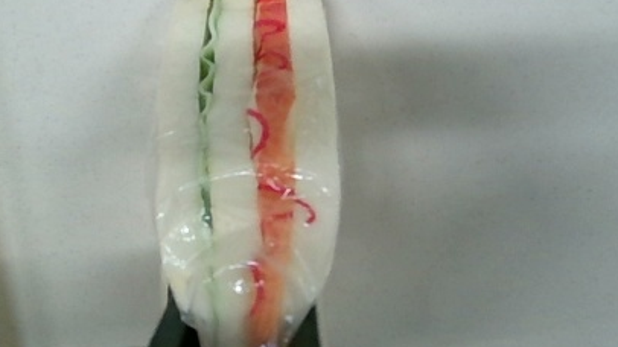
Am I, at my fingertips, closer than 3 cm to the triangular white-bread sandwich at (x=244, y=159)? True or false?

false

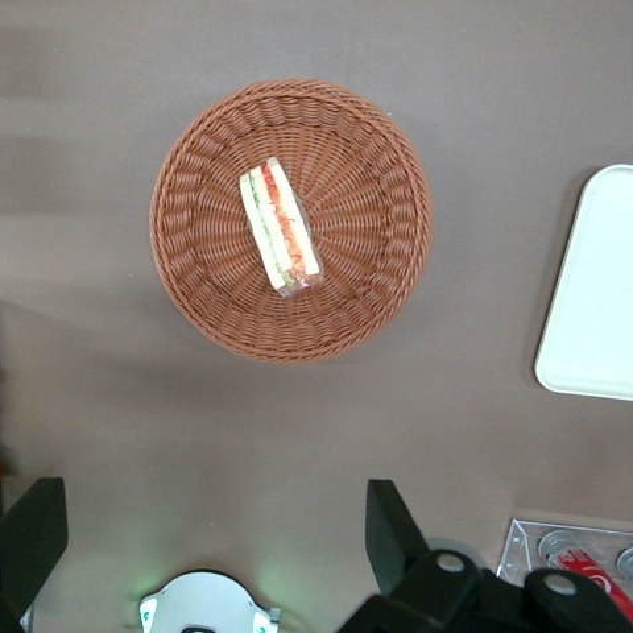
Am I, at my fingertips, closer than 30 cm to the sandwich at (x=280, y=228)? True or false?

false

